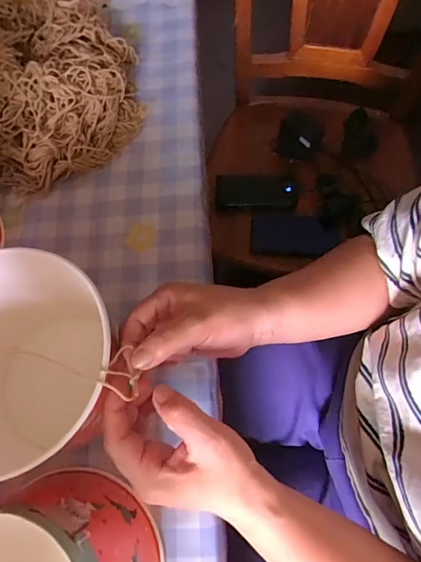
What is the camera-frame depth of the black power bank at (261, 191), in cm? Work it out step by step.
Edge pixels: (215, 193), (298, 191)
True span parallel to the image plane: about 16.1 cm
Apparent span = sqrt((298 - 215)^2 + (193 - 191)^2) = 83 px
Focal length: about 400 px
Distance from the camera = focal length * true span / apparent span = 400 * 16.1 / 83 = 77.6 cm
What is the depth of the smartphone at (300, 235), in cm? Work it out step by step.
Edge pixels: (250, 233), (340, 238)
True span parallel to the image plane: about 17.1 cm
Apparent span = sqrt((340 - 250)^2 + (238 - 233)^2) = 90 px
Distance from the camera = focal length * true span / apparent span = 400 * 17.1 / 90 = 76.0 cm
